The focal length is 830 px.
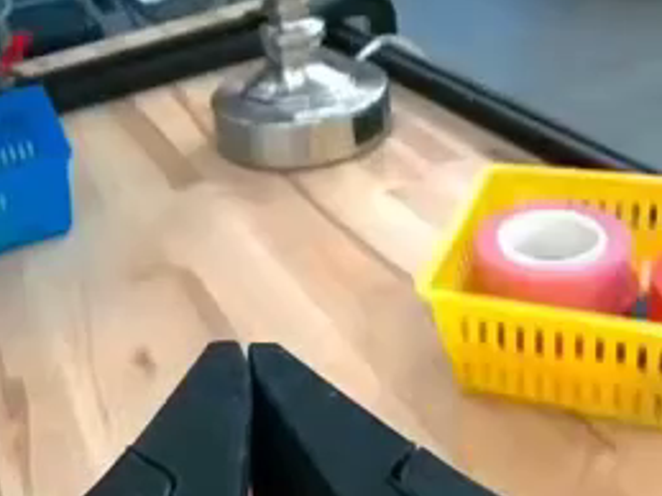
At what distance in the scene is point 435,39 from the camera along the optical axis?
3.336m

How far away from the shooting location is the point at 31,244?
1.695ft

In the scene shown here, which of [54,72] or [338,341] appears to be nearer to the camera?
[338,341]

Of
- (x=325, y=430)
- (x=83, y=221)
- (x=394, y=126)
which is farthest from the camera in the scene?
(x=394, y=126)

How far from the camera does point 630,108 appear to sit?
2.648 metres

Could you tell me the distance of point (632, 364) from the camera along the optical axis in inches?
12.75

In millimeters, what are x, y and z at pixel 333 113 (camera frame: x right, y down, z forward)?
(-1, -89, 558)

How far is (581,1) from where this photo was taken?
3.537m

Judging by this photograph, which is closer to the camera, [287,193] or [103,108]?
[287,193]

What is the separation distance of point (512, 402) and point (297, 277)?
14.0 centimetres

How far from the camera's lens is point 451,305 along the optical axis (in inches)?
13.23

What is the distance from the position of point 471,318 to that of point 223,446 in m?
0.268

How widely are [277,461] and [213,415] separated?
1.2 centimetres

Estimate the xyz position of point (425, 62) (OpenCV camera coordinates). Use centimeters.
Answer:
(6.9, -14.3, 66.2)

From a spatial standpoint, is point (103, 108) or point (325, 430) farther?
point (103, 108)

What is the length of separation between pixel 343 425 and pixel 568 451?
28.2cm

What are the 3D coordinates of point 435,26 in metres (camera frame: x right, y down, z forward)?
(0.405, -0.894, 3.481)

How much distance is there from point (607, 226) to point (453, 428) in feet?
0.350

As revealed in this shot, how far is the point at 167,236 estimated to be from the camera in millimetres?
511

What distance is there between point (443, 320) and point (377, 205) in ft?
0.598

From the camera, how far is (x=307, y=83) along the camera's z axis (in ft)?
1.887

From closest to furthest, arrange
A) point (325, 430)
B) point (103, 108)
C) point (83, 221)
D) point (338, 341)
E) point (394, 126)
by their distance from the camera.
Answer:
point (325, 430), point (338, 341), point (83, 221), point (394, 126), point (103, 108)

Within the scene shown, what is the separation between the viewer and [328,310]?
0.432 meters
